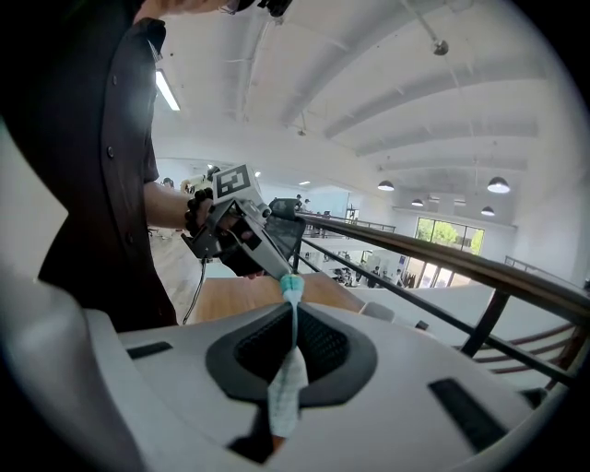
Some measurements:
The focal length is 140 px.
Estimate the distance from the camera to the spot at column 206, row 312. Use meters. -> Maybe 0.35 m.
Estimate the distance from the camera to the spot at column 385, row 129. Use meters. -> Maybe 3.00 m.
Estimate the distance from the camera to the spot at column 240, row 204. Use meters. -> Maybe 0.18 m.
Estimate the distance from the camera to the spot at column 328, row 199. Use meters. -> Maybe 5.89 m.
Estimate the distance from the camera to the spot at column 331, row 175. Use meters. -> Maybe 4.85 m.
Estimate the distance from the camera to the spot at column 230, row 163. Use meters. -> Maybe 3.77 m.
